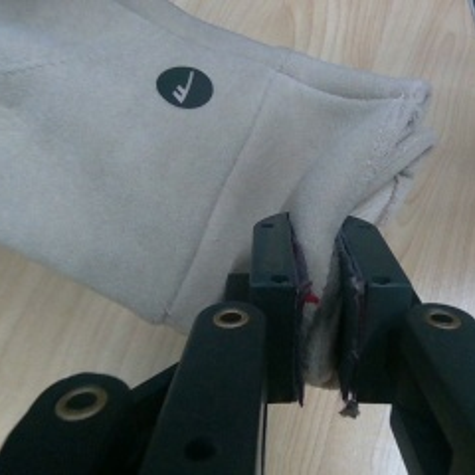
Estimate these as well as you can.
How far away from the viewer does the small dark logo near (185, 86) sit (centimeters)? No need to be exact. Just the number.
17
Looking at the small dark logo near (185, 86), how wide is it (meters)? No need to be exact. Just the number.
0.02
